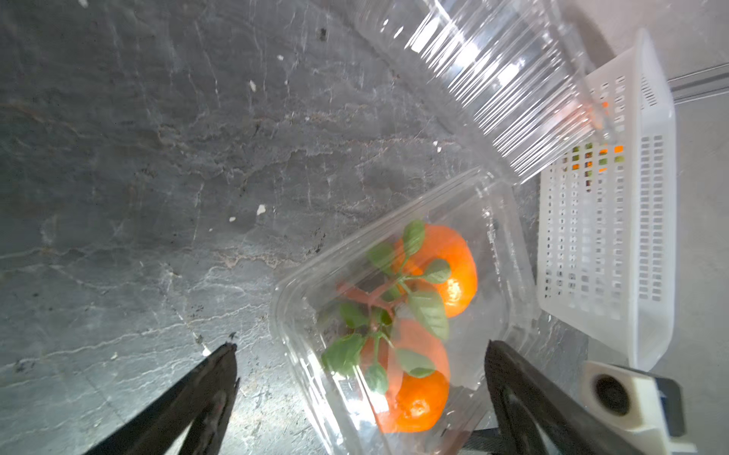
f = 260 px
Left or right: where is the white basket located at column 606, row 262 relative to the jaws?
Right, I think.

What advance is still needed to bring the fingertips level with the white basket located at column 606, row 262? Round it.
About 16 centimeters.

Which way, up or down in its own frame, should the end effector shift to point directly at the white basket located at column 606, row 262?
It's down in the gripper's frame.

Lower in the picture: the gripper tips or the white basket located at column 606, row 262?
The gripper tips are lower in the picture.

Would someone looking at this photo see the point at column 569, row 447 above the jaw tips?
No.

